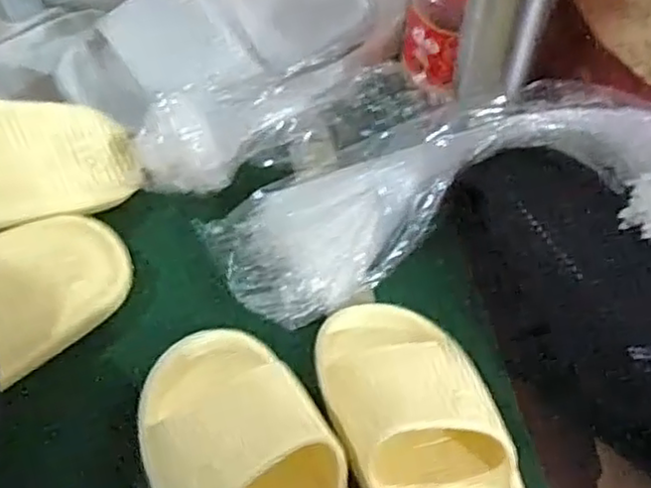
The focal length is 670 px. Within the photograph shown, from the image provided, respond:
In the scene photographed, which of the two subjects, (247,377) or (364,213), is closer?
(247,377)

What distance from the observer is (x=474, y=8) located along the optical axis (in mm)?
503

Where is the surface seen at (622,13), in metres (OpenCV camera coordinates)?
(0.206, -0.156, 0.478)

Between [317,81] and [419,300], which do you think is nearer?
[419,300]

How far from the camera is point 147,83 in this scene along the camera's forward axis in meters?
0.584

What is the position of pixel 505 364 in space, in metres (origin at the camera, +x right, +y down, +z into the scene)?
(0.136, 0.090, 0.487)

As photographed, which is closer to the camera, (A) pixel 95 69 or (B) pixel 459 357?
(B) pixel 459 357

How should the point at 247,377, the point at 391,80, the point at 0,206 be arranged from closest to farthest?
the point at 247,377 → the point at 0,206 → the point at 391,80

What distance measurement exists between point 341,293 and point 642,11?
0.914 ft

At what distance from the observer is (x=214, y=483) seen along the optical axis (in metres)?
0.370

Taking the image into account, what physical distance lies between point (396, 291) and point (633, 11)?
25.3 cm

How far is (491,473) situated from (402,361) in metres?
0.094

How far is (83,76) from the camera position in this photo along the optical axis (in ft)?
1.982

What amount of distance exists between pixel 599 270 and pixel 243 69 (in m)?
0.325

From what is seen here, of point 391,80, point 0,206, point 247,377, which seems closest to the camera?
point 247,377

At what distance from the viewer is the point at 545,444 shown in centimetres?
45.0

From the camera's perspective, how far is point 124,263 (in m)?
0.524

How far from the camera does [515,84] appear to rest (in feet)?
1.740

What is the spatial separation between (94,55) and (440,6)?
0.951 ft

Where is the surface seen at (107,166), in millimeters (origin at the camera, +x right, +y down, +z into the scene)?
(-165, -56, 554)

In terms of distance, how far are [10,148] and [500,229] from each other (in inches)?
14.13

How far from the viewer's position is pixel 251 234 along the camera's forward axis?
52.6cm

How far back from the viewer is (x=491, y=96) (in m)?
0.536
